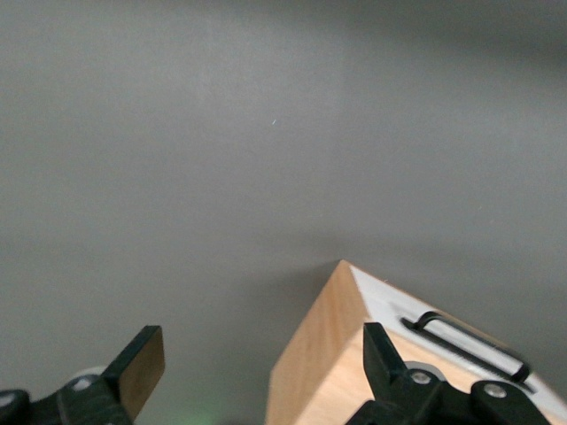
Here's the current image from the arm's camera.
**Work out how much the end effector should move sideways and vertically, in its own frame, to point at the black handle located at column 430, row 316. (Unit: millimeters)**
right: 196; down: 92

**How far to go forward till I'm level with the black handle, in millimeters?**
272

